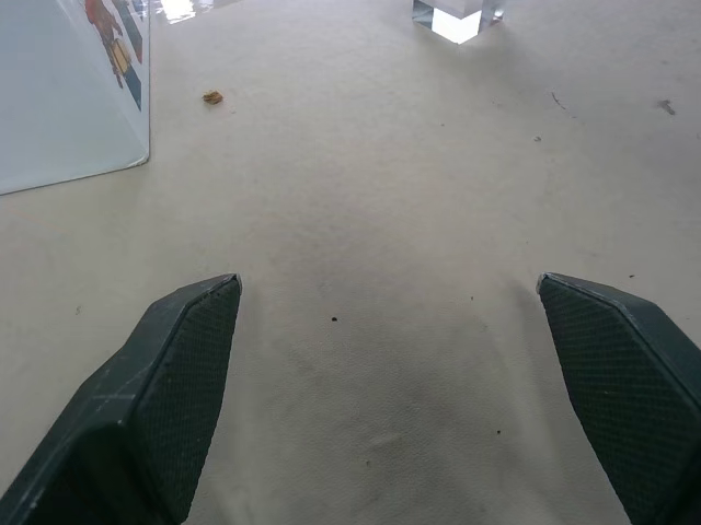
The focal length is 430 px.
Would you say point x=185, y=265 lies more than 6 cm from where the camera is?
Yes
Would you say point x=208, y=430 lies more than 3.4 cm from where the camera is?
Yes
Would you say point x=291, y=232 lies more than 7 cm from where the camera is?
Yes
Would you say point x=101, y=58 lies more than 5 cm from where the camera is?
Yes
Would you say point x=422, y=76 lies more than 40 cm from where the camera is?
No
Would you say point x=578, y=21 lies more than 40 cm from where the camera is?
No
